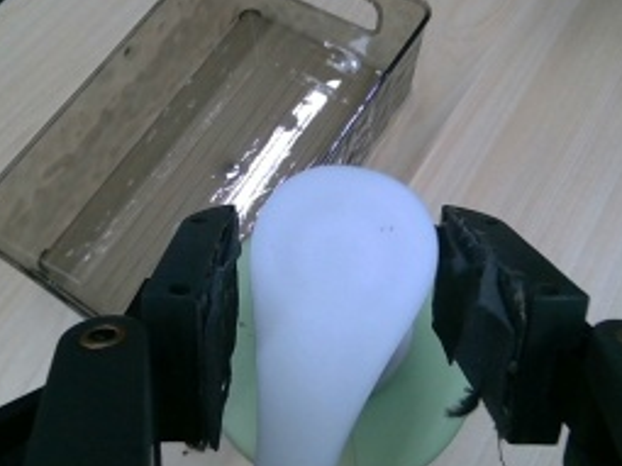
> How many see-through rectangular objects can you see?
There is one see-through rectangular object.
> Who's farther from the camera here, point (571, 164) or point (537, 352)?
point (571, 164)
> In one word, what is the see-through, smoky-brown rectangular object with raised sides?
Tray
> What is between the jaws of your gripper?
A smooth, white, rounded piece that sits above something round and pale green.
